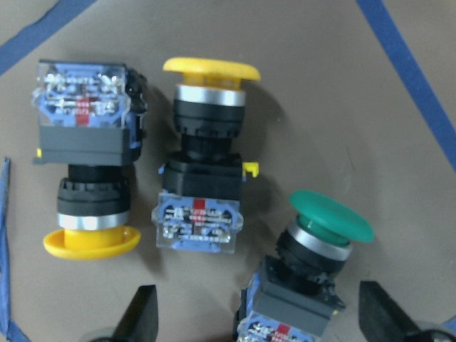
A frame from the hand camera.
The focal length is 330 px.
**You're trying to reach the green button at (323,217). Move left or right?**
Right

